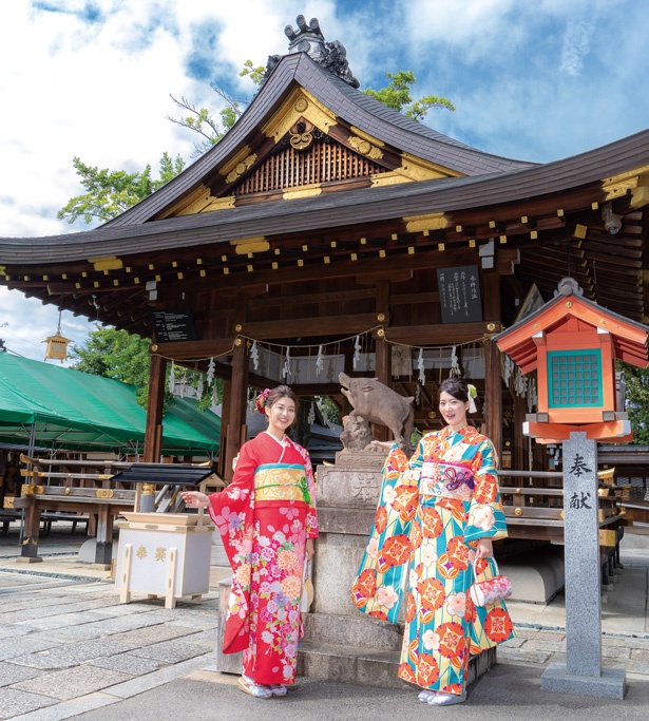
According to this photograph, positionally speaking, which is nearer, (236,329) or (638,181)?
(638,181)

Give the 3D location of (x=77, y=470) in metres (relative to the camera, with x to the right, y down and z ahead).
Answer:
(-6.89, 3.06, 18.06)

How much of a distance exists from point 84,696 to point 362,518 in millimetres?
1822

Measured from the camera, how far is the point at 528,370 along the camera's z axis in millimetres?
4383

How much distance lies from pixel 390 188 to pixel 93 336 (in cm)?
1618

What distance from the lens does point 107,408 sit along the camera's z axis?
12297 millimetres

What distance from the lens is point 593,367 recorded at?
4004mm

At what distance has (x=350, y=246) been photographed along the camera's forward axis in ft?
28.2

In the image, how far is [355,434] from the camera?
4.64 metres

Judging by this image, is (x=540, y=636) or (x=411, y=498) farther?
(x=540, y=636)

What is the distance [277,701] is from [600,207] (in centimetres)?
602

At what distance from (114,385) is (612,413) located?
1159 cm

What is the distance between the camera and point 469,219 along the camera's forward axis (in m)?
7.64

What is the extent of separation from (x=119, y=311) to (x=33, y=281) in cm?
175

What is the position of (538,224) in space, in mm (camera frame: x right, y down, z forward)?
(2495, -1585, 7535)

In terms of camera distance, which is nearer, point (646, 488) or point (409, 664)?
point (409, 664)

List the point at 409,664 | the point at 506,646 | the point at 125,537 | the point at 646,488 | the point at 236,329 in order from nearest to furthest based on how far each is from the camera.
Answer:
the point at 409,664, the point at 506,646, the point at 125,537, the point at 236,329, the point at 646,488

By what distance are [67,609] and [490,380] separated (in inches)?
219

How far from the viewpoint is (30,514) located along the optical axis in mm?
9359

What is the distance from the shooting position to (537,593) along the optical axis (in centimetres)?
712

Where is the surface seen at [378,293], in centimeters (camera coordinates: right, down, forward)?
(77, -96, 930)

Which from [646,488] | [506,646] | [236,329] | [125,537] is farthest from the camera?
[646,488]

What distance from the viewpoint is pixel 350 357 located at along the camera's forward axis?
502 inches
